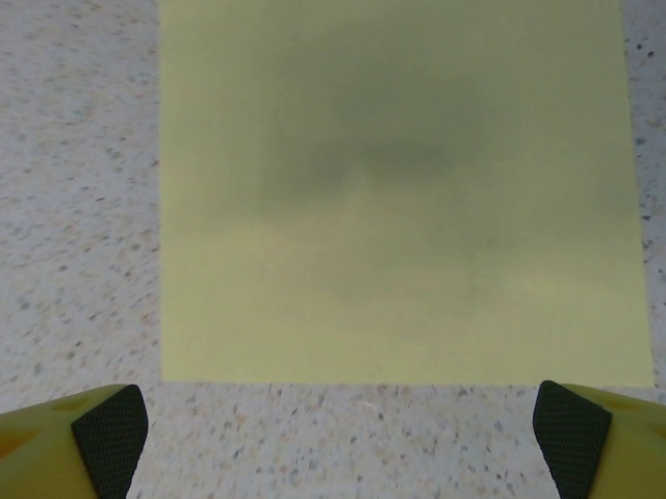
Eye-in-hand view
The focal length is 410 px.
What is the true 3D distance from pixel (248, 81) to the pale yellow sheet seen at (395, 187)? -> The distance is about 3.3 in.
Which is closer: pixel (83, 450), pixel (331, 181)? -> Pretty sure it's pixel (83, 450).
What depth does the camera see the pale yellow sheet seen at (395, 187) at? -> Close to 6.6 in.
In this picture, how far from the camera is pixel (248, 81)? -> Close to 7.2 in.
